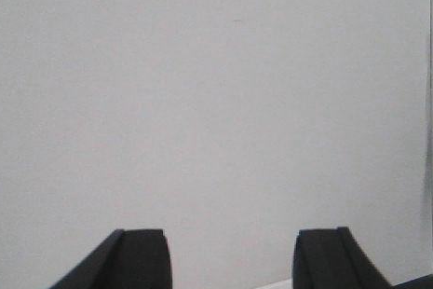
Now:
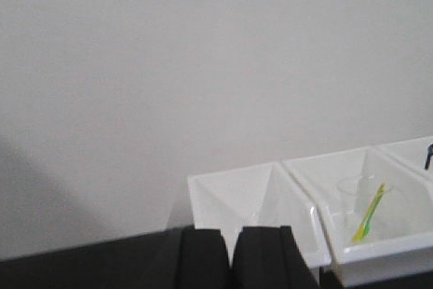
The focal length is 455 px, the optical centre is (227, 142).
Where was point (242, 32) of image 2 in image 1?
[103, 170]
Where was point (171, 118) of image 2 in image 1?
[13, 272]
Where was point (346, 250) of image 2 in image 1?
out of view
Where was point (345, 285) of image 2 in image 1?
out of view
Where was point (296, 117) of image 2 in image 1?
hidden
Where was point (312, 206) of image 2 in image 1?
out of view
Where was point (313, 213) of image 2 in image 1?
out of view
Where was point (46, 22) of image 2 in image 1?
out of view
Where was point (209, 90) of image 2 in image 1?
[63, 236]
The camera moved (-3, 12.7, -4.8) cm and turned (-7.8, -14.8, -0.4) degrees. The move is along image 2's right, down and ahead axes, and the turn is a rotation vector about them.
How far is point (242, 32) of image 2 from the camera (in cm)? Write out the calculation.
In image 1: (103, 170)
Lens distortion: small
With the camera's turn undone = (103, 170) rotated by (7.8, 14.8, 0.4) degrees = (224, 107)
Parallax in y = 107 − 32 = 75 px
Pixels from centre = 107 − 142 = -35 px
Depth = (focal length × move down − pixels from centre × move ahead) / parallax = (455 × 12.7 − (-35) × (-4.8)) / 75 = (5778.5 − 168) / 75 = 5610.5 / 75 = 74.8 cm
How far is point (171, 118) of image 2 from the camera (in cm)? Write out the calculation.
In image 1: (13, 272)
Lens distortion: small
With the camera's turn undone = (13, 272) rotated by (7.8, 14.8, 0.4) degrees = (147, 198)
Parallax in y = 198 − 118 = 80 px
Pixels from centre = 198 − 142 = 56 px
Depth = (focal length × move down − pixels from centre × move ahead) / parallax = (455 × 12.7 − 56 × (-4.8)) / 80 = (5778.5 − (-268.8)) / 80 = 6047.3 / 80 = 75.6 cm
